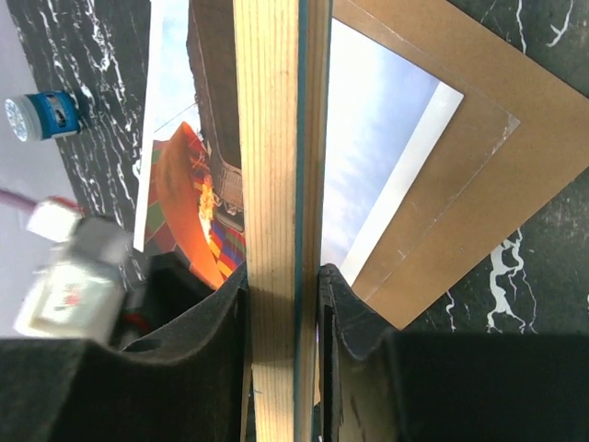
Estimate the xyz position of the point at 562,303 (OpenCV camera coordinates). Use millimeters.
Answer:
(164, 50, 235)

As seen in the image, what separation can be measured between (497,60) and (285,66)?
0.18 metres

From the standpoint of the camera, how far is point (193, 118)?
15.91 inches

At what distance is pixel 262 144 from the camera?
0.10 meters

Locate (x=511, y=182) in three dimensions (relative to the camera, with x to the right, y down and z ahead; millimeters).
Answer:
(128, -23, 230)

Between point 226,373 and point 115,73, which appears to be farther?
point 115,73

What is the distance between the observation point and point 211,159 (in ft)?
1.34

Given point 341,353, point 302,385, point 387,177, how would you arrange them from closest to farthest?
point 341,353 < point 302,385 < point 387,177

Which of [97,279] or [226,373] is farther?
[97,279]

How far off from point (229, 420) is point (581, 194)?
8.59 inches

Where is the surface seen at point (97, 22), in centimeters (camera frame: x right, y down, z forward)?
(-22.9, -23.0, 47.0)

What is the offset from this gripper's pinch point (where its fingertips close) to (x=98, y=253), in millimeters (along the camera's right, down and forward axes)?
(-89, -4, 39)

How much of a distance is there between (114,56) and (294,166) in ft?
1.52

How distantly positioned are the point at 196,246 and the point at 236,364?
0.40 meters

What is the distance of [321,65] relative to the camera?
0.325ft

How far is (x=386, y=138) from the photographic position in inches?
10.78

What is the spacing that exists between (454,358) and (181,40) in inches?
16.00

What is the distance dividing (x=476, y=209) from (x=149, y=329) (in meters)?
0.21

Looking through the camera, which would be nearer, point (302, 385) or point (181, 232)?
point (302, 385)

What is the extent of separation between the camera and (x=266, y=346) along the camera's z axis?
12.4 cm

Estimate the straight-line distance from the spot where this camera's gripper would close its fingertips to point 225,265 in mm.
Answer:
320

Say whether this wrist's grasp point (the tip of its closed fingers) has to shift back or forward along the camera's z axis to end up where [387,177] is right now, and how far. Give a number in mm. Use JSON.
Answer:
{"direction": "forward", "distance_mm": 135}

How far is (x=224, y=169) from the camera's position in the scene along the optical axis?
40.2 centimetres

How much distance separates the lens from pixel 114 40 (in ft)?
1.51

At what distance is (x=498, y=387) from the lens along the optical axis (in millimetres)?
31

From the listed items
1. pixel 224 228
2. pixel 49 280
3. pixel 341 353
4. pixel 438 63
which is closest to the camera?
pixel 341 353

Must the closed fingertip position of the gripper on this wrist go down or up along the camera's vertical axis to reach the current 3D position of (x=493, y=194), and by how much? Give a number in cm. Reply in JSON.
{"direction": "up", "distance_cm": 3.5}
